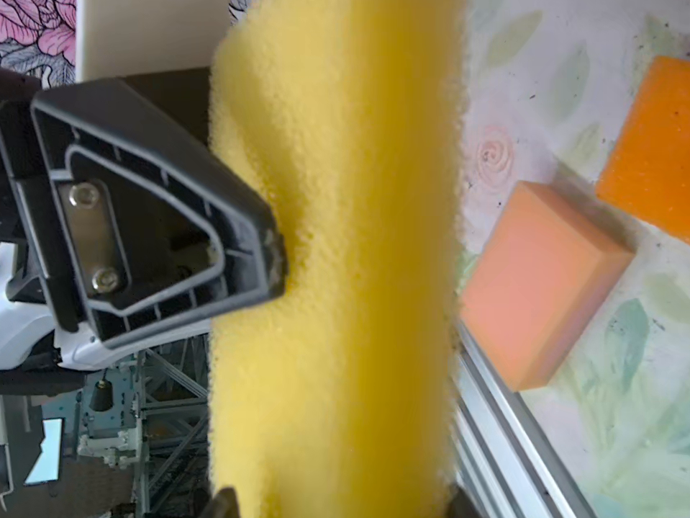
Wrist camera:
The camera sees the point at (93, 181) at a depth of 0.12 metres.
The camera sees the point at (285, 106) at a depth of 0.09 metres.
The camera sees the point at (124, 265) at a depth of 0.13 metres.
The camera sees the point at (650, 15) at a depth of 0.25 metres.
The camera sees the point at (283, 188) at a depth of 0.09 metres.
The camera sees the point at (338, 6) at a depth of 0.07 metres.
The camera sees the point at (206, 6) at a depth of 0.14 metres.
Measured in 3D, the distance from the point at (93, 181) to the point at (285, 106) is 0.06 metres.
